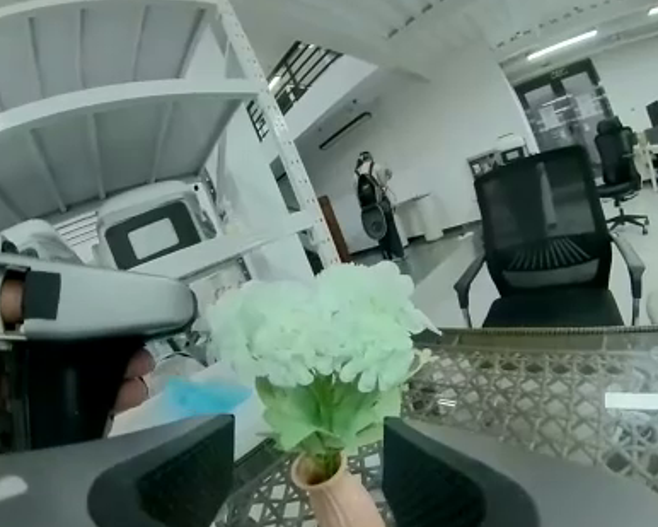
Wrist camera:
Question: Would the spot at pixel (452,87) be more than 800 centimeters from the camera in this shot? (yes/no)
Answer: no

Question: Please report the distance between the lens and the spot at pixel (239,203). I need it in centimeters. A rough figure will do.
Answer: approximately 105 centimeters

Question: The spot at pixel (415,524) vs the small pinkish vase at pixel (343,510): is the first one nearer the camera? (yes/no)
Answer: yes

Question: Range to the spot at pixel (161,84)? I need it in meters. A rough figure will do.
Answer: approximately 0.49 meters

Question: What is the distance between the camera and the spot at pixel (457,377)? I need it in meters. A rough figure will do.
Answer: approximately 0.40 meters

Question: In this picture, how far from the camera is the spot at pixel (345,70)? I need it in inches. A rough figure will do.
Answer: approximately 124 inches

